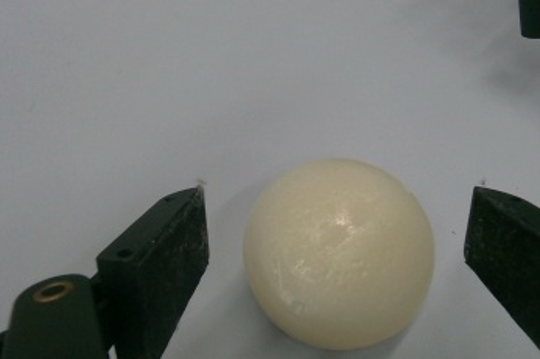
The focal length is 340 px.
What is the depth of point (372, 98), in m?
0.192
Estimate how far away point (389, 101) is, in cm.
19.2
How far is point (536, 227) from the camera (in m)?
0.074
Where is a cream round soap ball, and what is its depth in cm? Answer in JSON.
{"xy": [338, 244], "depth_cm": 10.7}
